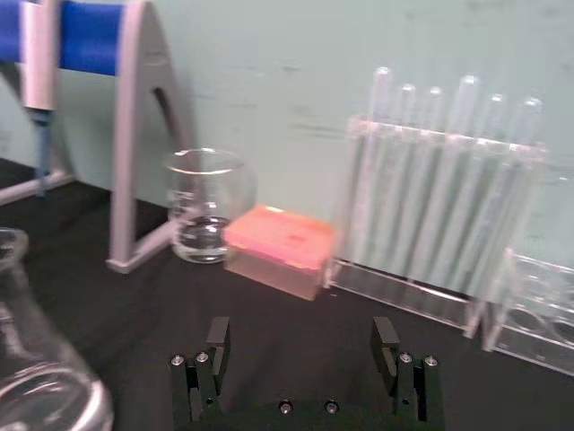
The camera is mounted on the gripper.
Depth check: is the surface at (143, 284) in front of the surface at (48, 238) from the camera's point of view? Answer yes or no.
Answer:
yes
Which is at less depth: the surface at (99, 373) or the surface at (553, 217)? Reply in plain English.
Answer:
The surface at (99, 373) is nearer.
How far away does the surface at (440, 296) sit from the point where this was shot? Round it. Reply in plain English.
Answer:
That's 39 cm.
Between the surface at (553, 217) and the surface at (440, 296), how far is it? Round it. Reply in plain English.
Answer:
Somewhere around 13 cm.
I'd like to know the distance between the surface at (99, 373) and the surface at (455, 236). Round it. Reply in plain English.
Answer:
Straight line: 36 cm.
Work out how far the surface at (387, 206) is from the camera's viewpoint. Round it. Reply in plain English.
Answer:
39 cm or so.
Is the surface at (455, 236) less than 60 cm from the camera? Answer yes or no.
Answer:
yes
